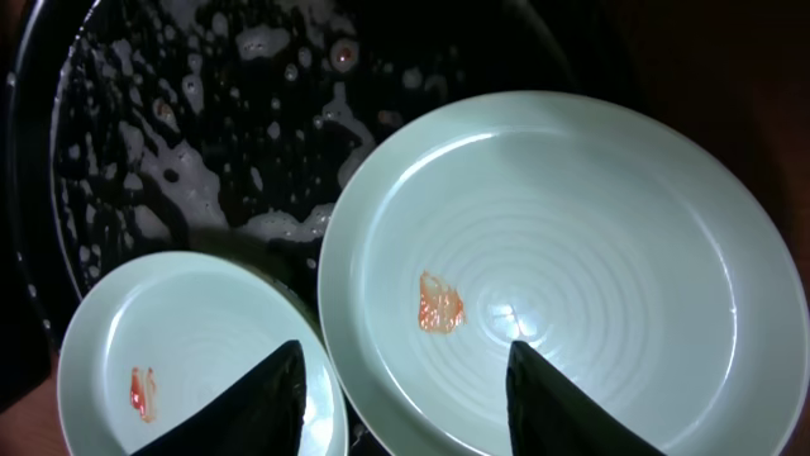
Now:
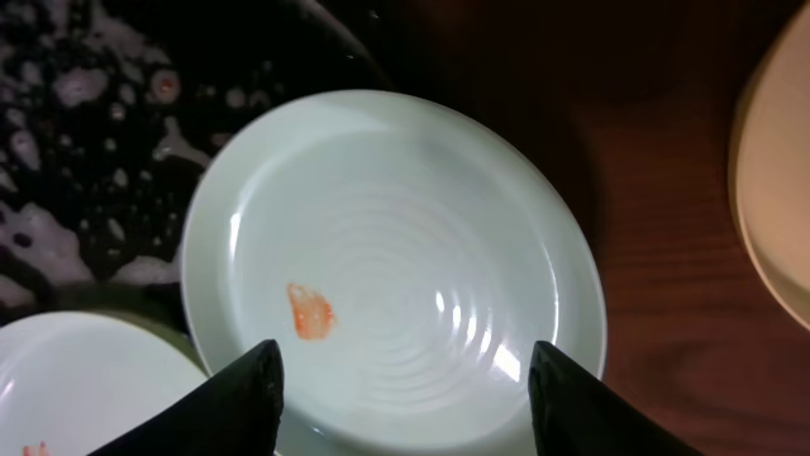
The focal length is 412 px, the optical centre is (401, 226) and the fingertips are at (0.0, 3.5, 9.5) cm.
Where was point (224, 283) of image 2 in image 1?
[357, 266]
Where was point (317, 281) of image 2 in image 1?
[454, 277]
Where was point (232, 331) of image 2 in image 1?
[355, 312]
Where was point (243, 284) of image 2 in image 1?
[375, 269]
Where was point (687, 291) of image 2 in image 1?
out of view
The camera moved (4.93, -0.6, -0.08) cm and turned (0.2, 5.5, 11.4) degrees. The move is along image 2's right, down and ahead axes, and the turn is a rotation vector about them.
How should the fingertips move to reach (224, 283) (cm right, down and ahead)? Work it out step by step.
In image 1: (357, 266)
Lens distortion: small
With the camera's turn undone = (357, 266) rotated by (-0.2, -5.5, -11.4) degrees = (326, 280)
Disparity in x = 326 - 224 = 102 px
Pixels from centre = 326 - 401 = -75 px
Depth = (focal length · move right - pixels from centre · move ahead) / disparity = (412 · 4.93 - (-75) · (-0.08)) / 102 = (2031.16 - 6) / 102 = 2025.16 / 102 = 19.9 cm
Right of the camera = (x - centre x) · depth / focal length = (224 - 401) · 19.9 / 412 = -8.5 cm
Down from the camera = (y - centre y) · depth / focal length = (283 - 226) · 19.9 / 412 = 2.8 cm
Offset = (right, down, depth) - fingertips = (-8.5, 2.8, 19.9) - (0.0, 3.5, 9.5) = (-8.5, -0.7, 10.4) cm
If I closed now, would that point be between the fingertips? no
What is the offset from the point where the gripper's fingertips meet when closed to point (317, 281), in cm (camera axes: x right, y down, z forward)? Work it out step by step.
In image 1: (454, 277)
Lens distortion: small
With the camera's turn undone = (454, 277) rotated by (-0.2, -5.5, -11.4) degrees = (424, 271)
Disparity in x = 424 - 317 = 107 px
Pixels from centre = 424 - 401 = 23 px
Depth = (focal length · move right - pixels from centre · move ahead) / disparity = (412 · 4.93 - 23 · (-0.08)) / 107 = (2031.16 - (-1.84)) / 107 = 2033 / 107 = 19.0 cm
Right of the camera = (x - centre x) · depth / focal length = (317 - 401) · 19.0 / 412 = -3.9 cm
Down from the camera = (y - centre y) · depth / focal length = (281 - 226) · 19.0 / 412 = 2.5 cm
Offset = (right, down, depth) - fingertips = (-3.9, 2.5, 19.0) - (0.0, 3.5, 9.5) = (-3.9, -1.0, 9.5) cm
If I closed now, would that point be between the fingertips? no
